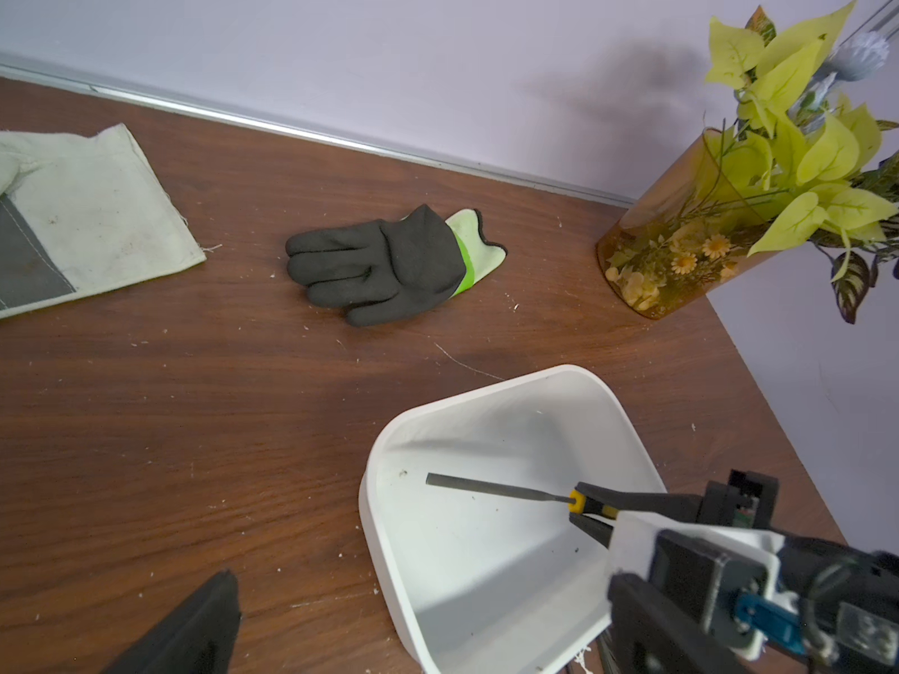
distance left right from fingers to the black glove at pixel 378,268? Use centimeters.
Left by 3.6 cm
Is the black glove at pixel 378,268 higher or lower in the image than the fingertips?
Higher
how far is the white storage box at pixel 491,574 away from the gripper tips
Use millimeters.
224 mm
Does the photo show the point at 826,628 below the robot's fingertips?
Yes
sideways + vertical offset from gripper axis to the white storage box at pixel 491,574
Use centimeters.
Right by 5.5 cm and down by 17.5 cm
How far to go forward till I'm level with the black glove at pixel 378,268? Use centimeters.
28.5 cm
